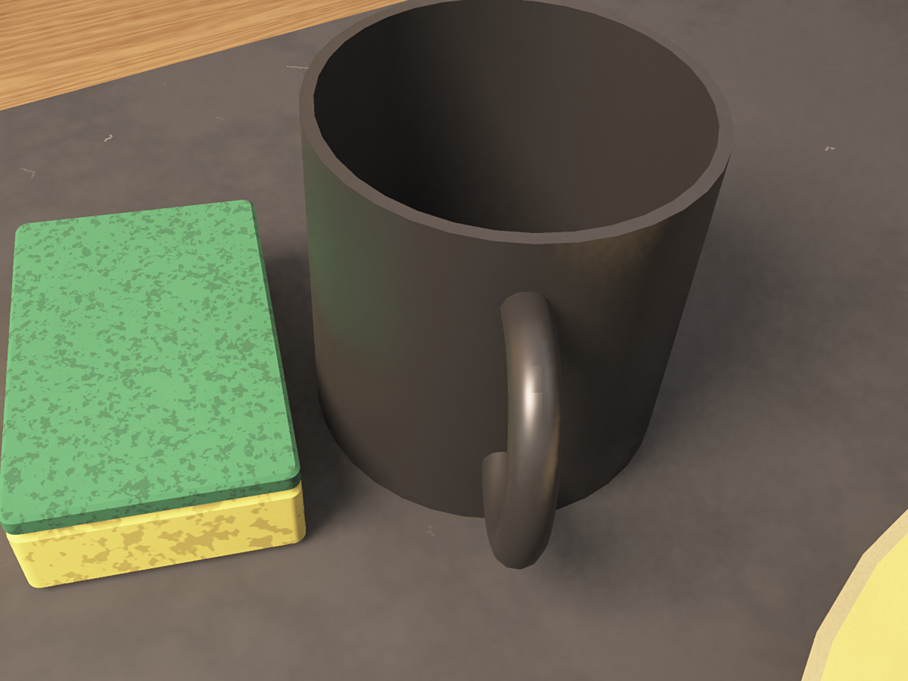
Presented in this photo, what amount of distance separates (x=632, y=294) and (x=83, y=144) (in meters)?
0.217

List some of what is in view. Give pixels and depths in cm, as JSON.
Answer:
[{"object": "mug", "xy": [448, 291], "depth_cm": 19.8}]

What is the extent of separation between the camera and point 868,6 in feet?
1.431

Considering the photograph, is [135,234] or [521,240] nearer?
[521,240]

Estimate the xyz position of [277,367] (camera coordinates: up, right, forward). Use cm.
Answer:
(-0.6, -4.1, 24.3)

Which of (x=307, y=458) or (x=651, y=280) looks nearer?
(x=651, y=280)

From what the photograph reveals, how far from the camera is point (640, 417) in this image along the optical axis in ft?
0.819

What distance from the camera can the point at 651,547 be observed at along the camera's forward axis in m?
0.248

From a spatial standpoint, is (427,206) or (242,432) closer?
(242,432)

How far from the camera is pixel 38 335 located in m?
0.246

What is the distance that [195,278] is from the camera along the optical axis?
10.32 inches

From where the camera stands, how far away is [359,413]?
243mm

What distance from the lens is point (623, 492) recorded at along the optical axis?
0.847 ft

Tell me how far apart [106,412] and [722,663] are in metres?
0.147

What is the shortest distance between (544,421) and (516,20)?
0.379ft

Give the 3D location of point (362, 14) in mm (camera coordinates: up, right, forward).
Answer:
(129, -36, 410)

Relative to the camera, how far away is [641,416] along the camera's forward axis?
250 mm

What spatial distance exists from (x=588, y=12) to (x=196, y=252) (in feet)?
0.378
